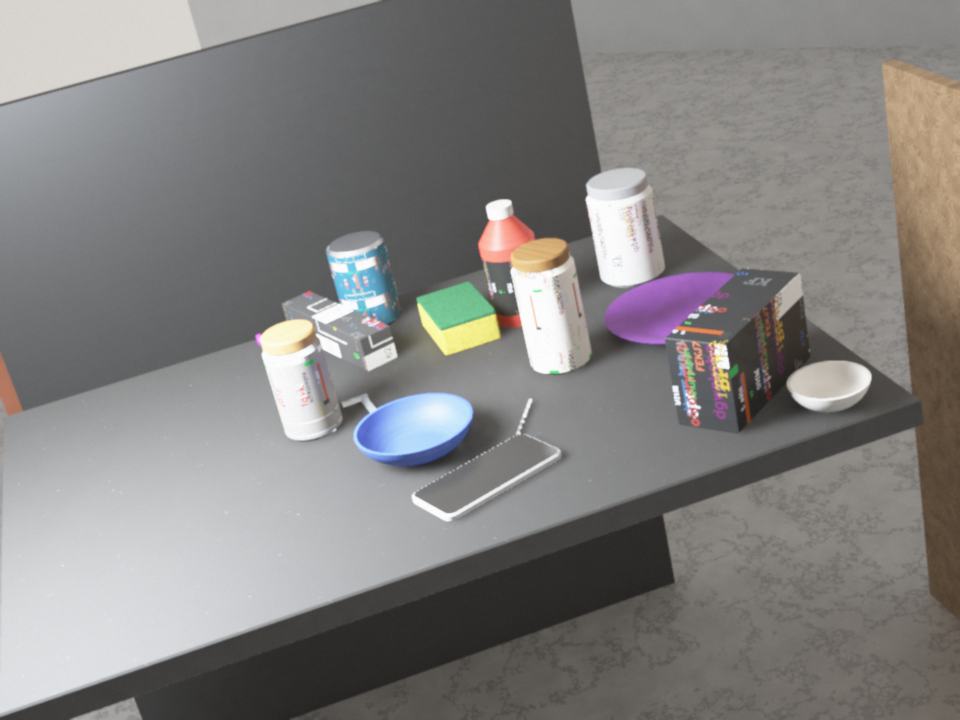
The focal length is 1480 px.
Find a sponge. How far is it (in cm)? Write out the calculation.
Location: (458, 318)
Edge pixels: (426, 328), (492, 307)
Span in pixels = sqrt((492 - 426)**2 + (328 - 307)**2) = 69 px
True span ~ 8.7 cm
Depth = focal length * true span / span in pixels = 1480 * 8.7 / 69 = 186.6 cm
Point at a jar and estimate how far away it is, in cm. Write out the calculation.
Location: (301, 380)
Edge pixels: (284, 322), (317, 439)
Span in pixels = sqrt((317 - 284)**2 + (439 - 322)**2) = 122 px
True span ~ 13.4 cm
Depth = focal length * true span / span in pixels = 1480 * 13.4 / 122 = 162.6 cm
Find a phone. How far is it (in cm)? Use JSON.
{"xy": [486, 477], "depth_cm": 147.7}
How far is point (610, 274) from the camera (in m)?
1.836
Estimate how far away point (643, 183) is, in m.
1.793
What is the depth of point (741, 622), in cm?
247.7
